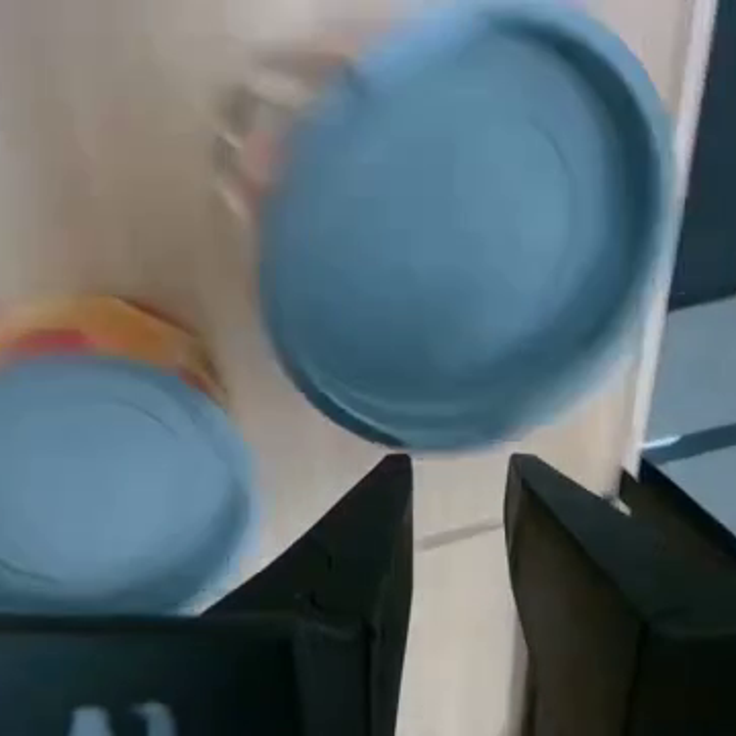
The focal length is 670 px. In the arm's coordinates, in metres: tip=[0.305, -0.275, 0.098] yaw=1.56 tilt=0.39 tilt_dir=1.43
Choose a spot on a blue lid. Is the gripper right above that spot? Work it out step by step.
Blue lid: at (60, 493)
Spot straight below the gripper: (307, 311)
Gap right in the picture ≈ -0.069 m
Gap up in the picture ≈ -0.025 m
Picture right, in the arm's axes = (cos(yaw), sin(yaw)) = (cos(1.56), sin(1.56)) = (0.011, 1.000)
Picture up, in the arm's axes = (-sin(yaw), cos(yaw)) = (-1.000, 0.011)
Move = gap right × picture right + gap up × picture up = -0.069 × (0.011, 1.000) + (-0.025) × (-1.000, 0.011) = (0.024, -0.069) m
Goal = tip + move = (0.305, -0.275) + (0.024, -0.069) = (0.329, -0.344) m
Distance to move = √(0.024² + (-0.069)²) = 0.073 m
Lined up (within 0.02 m)? 0.073 ≥ 0.02, so no
